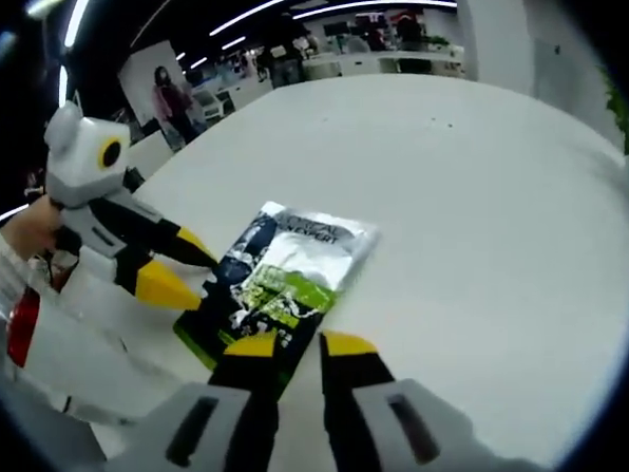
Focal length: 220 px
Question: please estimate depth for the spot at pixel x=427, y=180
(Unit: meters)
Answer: The camera is 0.199 meters from the spot at pixel x=427, y=180.

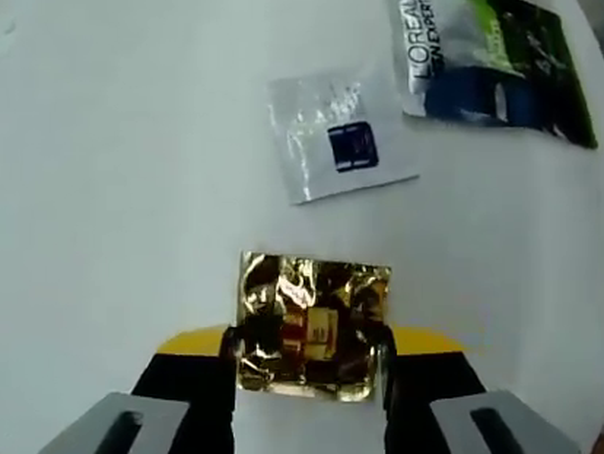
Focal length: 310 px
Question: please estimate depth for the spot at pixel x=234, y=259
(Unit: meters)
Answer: The camera is 0.141 meters from the spot at pixel x=234, y=259.

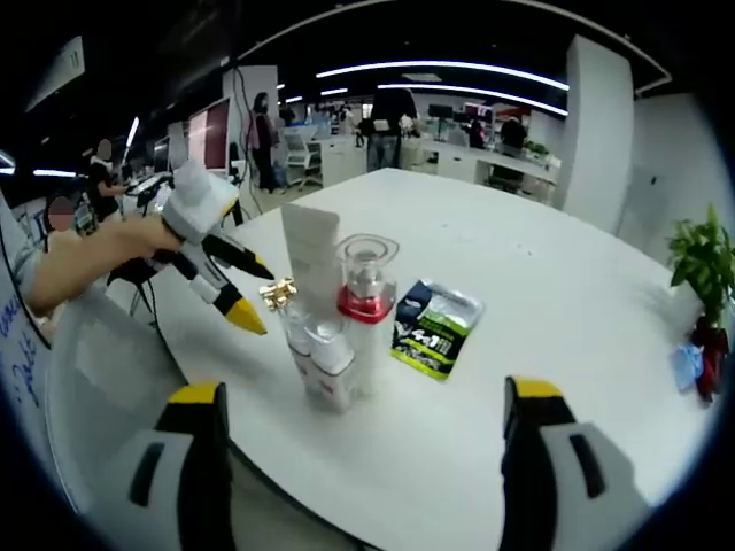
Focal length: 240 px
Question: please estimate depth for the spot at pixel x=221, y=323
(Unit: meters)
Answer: The camera is 0.311 meters from the spot at pixel x=221, y=323.

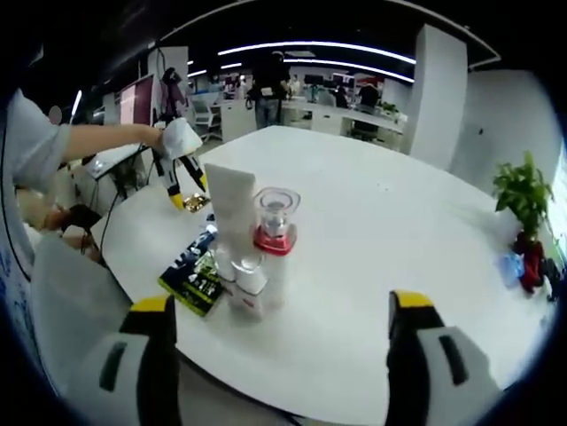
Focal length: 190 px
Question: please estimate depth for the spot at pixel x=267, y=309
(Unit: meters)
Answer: The camera is 0.234 meters from the spot at pixel x=267, y=309.

